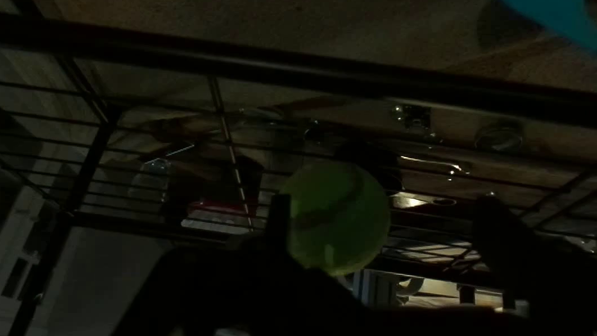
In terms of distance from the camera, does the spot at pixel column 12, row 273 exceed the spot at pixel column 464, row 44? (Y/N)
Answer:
Y.
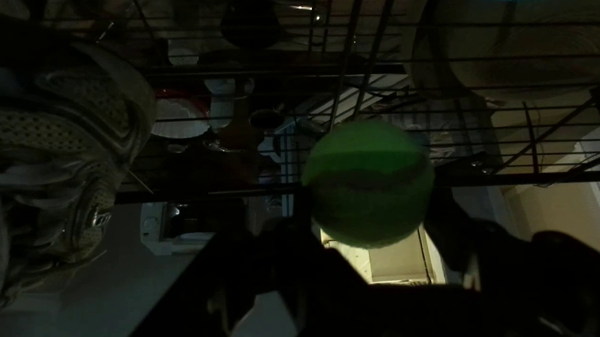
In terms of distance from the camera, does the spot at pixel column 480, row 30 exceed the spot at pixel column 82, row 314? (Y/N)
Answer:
N.
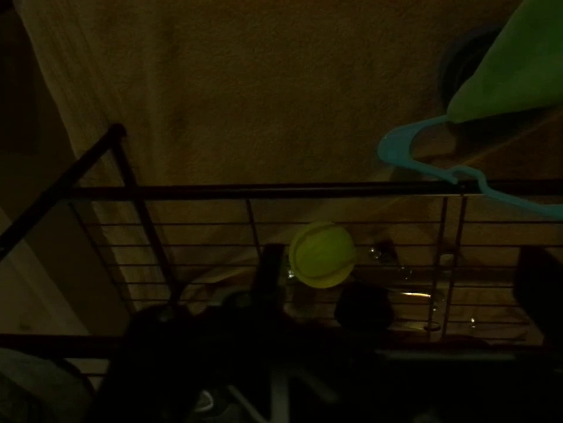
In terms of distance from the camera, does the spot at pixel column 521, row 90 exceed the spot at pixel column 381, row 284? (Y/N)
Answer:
N.
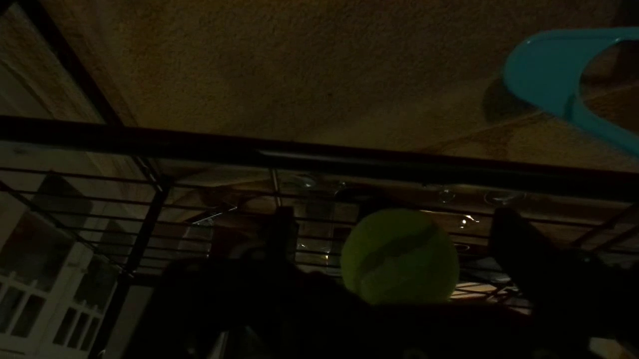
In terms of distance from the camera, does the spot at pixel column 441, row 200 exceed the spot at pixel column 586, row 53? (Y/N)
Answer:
Y.
